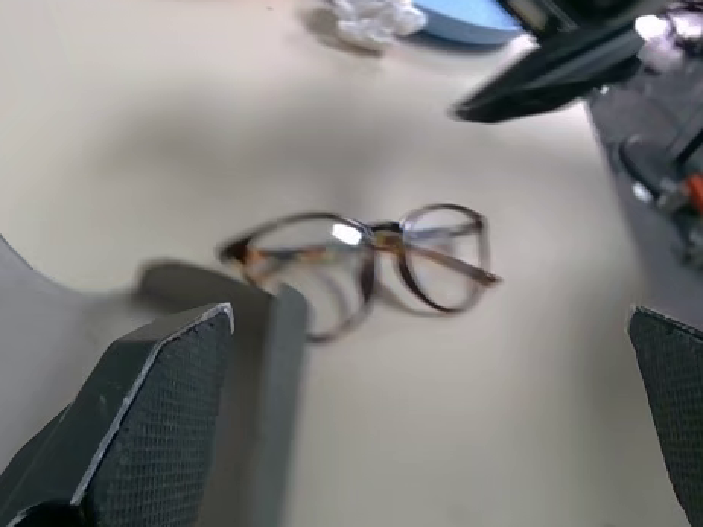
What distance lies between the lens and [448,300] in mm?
264

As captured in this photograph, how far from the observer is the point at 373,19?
39.2 centimetres

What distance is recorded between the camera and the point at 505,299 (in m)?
0.278

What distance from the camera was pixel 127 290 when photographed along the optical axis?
0.210 meters

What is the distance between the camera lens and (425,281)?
0.267 m

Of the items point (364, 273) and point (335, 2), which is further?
point (335, 2)

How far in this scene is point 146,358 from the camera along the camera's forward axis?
0.074 meters

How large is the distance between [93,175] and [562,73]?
0.595 feet

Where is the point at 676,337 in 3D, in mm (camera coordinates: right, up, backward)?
(50, -11, -89)

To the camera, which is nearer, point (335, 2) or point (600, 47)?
point (600, 47)

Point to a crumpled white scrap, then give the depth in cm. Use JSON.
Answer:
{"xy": [372, 8], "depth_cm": 38.9}

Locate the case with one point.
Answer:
(225, 376)

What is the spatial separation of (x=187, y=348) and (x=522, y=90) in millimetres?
154

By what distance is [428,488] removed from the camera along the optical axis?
20.0cm

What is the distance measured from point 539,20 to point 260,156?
0.137 meters

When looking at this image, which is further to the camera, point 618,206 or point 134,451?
point 618,206

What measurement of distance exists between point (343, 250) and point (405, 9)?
210 millimetres

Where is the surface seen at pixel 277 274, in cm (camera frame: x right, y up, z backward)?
(-2.9, -0.5, -24.0)

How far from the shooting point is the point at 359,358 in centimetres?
22.7
